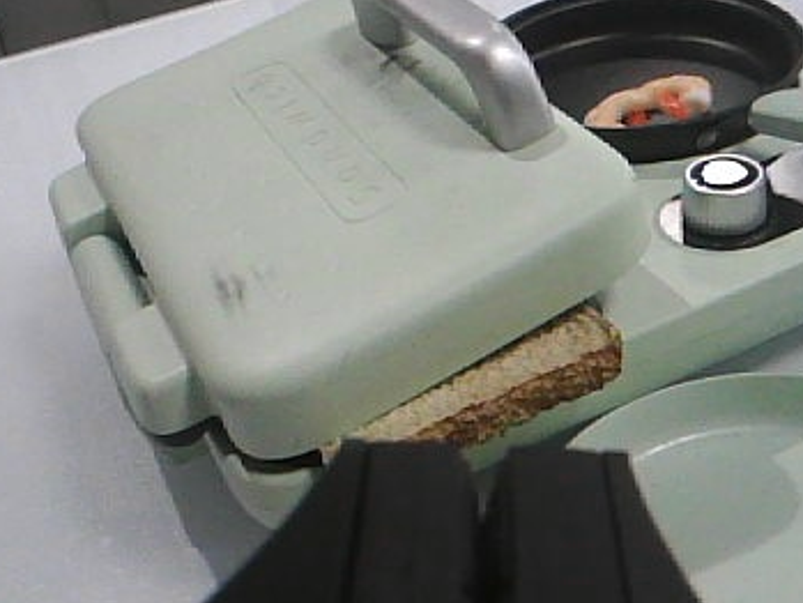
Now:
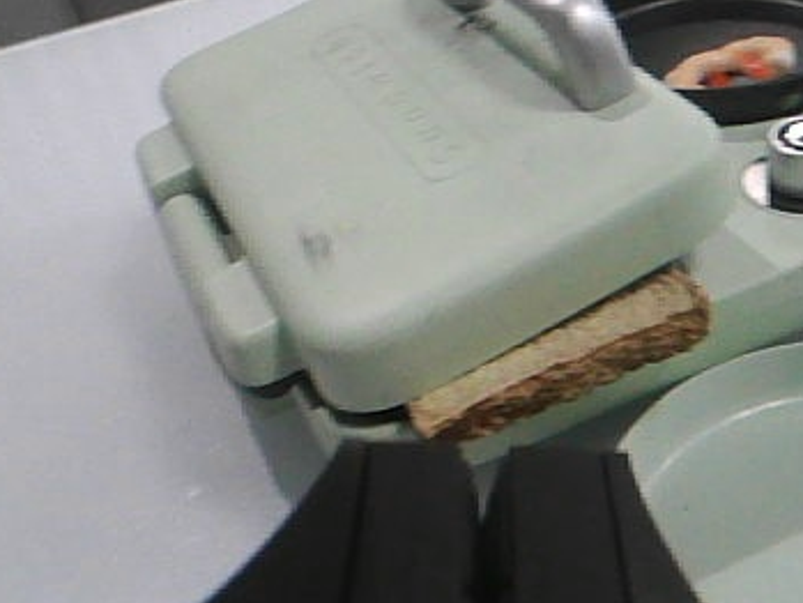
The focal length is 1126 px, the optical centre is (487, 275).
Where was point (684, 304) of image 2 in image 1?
[598, 343]
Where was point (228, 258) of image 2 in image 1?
[141, 302]
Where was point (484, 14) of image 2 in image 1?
[407, 53]
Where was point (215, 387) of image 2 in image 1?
[126, 435]
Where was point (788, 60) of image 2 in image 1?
[705, 99]
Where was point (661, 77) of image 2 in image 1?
[581, 116]
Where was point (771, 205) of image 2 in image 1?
[685, 243]
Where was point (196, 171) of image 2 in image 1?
[110, 212]
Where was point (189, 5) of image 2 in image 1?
[115, 37]
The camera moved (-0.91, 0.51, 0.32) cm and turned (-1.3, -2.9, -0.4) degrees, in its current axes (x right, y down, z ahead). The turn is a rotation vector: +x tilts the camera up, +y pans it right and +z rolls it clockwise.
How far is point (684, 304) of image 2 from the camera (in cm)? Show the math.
Same point in image 1: (598, 343)
Lens distortion: small
With the camera's turn undone = (598, 343) rotated by (1.3, 2.9, 0.4) degrees = (655, 319)
Parallax in x = 655 - 684 = -29 px
Pixels from centre = 655 - 487 = 168 px
Depth = (focal length * move right - pixels from centre * move ahead) / parallax = (1126 * (-0.91) - 168 * 0.32) / (-29) = (-1024.66 - 53.76) / (-29) = -1078.42 / (-29) = 37.2 cm
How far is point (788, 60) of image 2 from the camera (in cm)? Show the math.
Same point in image 1: (705, 99)
Lens distortion: small
With the camera's turn undone = (705, 99) rotated by (1.3, 2.9, 0.4) degrees = (767, 72)
Parallax in x = 767 - 788 = -21 px
Pixels from centre = 767 - 487 = 280 px
Depth = (focal length * move right - pixels from centre * move ahead) / parallax = (1126 * (-0.91) - 280 * 0.32) / (-21) = (-1024.66 - 89.6) / (-21) = -1114.26 / (-21) = 53.1 cm
